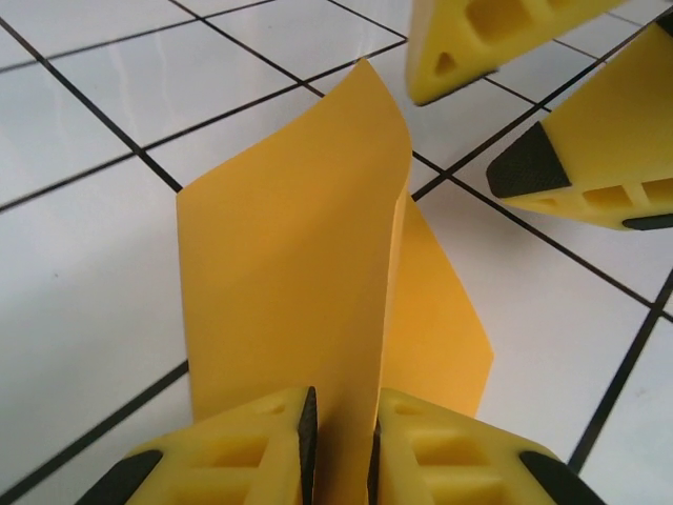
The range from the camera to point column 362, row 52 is 27 centimetres.
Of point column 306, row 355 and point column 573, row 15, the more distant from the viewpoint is point column 306, row 355.
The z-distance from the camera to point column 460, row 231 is 17 centimetres.
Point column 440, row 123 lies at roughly 22 centimetres from the camera.
